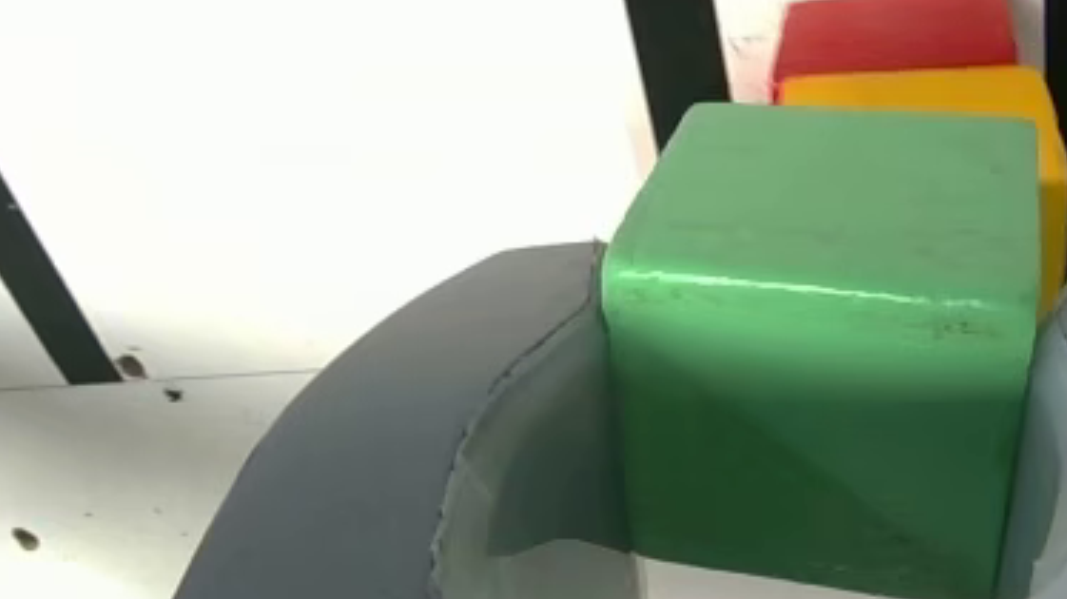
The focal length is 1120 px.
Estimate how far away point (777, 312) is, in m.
0.099
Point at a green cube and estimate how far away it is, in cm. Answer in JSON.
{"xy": [817, 283], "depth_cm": 9.7}
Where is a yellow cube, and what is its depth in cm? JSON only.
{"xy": [1008, 92], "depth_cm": 16.8}
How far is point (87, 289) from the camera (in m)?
0.300
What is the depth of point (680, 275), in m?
0.101
